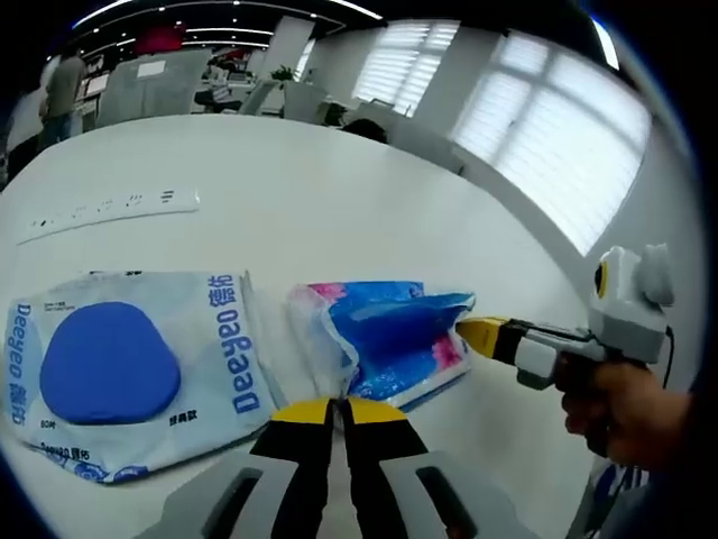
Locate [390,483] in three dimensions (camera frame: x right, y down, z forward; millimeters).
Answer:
(11, 51, 45)

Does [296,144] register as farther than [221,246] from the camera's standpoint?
Yes

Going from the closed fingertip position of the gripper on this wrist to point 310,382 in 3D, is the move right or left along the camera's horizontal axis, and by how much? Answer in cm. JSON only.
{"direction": "left", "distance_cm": 2.1}

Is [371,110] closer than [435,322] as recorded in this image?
No

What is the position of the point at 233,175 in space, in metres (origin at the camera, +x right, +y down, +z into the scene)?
(-0.161, -0.153, 0.279)

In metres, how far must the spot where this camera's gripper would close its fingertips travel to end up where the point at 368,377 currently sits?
0.014

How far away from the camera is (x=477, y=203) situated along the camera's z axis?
2.161 feet

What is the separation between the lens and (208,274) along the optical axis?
148 millimetres

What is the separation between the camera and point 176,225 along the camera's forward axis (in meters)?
0.186

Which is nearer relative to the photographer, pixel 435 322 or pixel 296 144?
pixel 435 322

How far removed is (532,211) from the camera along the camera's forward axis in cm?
154.7

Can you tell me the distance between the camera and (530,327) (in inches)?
5.16

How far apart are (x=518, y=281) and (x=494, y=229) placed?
0.218 m

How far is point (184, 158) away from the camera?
0.904 feet

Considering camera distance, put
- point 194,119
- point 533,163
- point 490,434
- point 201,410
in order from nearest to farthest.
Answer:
point 201,410 < point 490,434 < point 194,119 < point 533,163

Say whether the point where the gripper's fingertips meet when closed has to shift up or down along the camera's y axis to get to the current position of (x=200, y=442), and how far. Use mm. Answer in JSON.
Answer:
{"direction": "down", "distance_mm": 29}

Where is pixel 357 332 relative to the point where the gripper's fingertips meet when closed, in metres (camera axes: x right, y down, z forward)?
(0.007, -0.024, 0.007)

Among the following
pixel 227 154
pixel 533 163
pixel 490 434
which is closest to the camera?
pixel 490 434

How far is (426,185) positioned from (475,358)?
1.561 ft

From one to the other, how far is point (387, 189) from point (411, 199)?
0.050 m

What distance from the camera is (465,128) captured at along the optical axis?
6.517 ft

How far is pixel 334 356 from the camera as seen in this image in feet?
0.409

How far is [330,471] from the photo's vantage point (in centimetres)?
10.6

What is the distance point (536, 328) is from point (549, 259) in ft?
2.793

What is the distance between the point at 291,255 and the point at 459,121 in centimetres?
288.9

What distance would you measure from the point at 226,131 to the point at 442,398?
2.023 ft

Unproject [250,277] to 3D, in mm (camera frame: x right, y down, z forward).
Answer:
(-79, -6, 180)
